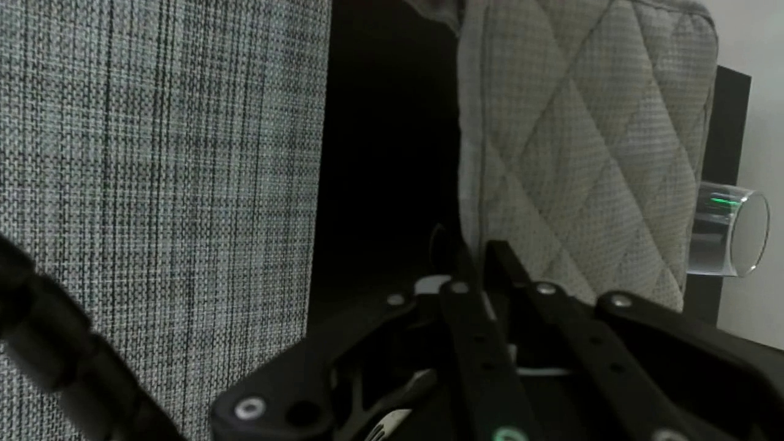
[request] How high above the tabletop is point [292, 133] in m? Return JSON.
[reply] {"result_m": 0.000}
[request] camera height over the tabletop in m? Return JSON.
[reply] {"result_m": 0.240}
